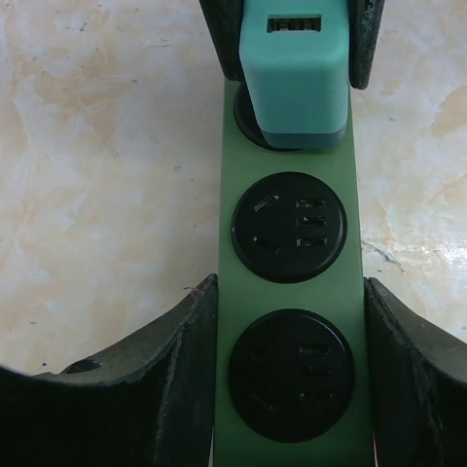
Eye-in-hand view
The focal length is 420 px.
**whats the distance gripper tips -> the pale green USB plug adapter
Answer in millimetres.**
82

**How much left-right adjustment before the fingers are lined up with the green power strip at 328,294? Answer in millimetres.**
10 to the right

